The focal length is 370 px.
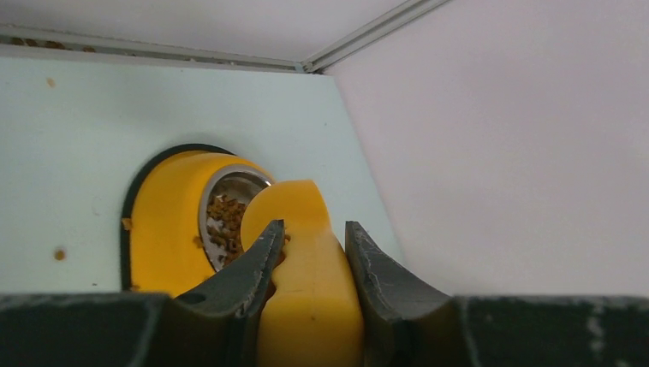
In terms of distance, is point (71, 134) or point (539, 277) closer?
point (71, 134)

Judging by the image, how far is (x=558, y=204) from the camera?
0.635 meters

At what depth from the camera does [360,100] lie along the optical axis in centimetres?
75.3

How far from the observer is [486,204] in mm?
688

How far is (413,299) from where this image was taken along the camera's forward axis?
7.5cm

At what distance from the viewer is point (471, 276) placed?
2.389 ft

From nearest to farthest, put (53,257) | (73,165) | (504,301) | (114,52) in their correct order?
(504,301), (53,257), (73,165), (114,52)

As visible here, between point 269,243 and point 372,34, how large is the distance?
2.165ft

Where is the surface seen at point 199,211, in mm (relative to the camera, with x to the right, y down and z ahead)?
(-109, 25, 319)

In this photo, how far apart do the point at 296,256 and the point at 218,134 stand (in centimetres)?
34.8

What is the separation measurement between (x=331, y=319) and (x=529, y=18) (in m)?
0.681

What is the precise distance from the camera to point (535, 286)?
0.680 m

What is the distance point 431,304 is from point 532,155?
662 millimetres

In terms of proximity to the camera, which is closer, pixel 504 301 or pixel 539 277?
pixel 504 301

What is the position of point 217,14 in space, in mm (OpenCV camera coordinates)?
(-129, -203, 442)

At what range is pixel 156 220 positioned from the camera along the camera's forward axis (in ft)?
1.009

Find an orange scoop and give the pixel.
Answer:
(304, 272)

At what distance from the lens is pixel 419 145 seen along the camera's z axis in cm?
71.9
